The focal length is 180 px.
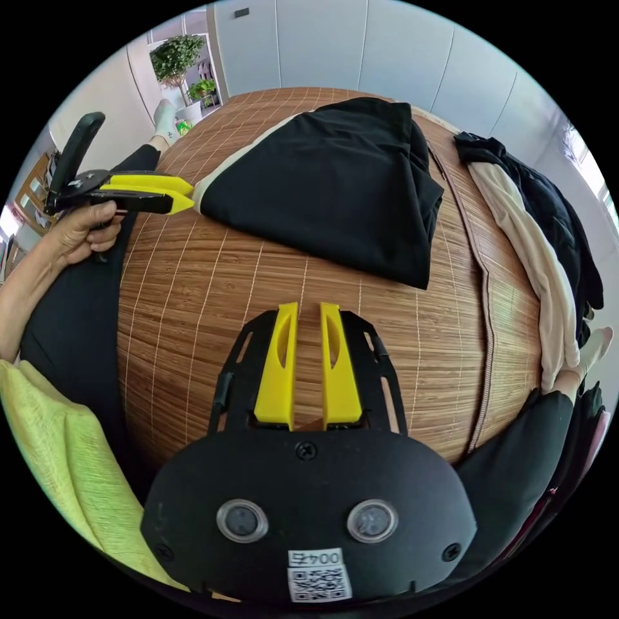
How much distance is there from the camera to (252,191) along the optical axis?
0.22 m

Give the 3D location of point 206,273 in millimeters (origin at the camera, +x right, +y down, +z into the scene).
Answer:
(-138, -55, 210)

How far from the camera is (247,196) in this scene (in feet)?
0.71

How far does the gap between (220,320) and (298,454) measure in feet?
0.61

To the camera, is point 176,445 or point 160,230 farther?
point 160,230

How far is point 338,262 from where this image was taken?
208mm

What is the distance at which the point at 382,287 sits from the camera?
204 mm

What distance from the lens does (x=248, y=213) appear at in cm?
21.4

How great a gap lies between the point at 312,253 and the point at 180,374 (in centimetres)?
22.3

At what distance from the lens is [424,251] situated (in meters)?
0.18

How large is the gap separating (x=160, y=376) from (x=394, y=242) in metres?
0.35

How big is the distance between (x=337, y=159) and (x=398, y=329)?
280 millimetres

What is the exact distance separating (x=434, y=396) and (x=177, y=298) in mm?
349

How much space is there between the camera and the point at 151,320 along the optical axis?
0.20m

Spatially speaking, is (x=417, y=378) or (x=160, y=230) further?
(x=160, y=230)

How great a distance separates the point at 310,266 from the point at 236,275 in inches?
3.63

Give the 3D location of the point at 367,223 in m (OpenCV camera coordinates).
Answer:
(0.073, -0.119, 0.209)

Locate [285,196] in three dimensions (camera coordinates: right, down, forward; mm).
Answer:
(-36, -167, 219)

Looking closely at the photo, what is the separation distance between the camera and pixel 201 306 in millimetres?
200

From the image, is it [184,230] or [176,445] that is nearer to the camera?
[176,445]

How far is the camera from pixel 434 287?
0.669ft
